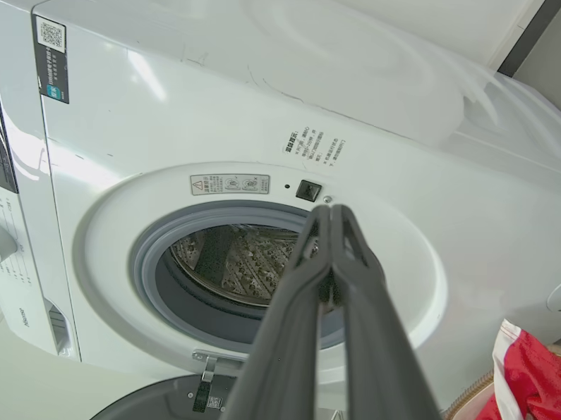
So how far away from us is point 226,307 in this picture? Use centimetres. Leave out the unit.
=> 64.5
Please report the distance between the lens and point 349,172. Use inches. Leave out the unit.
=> 12.5
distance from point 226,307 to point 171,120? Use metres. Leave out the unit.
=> 0.424
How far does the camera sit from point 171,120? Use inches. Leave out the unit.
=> 11.9
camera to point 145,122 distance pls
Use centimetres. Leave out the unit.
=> 30.9
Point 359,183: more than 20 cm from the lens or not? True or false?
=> true
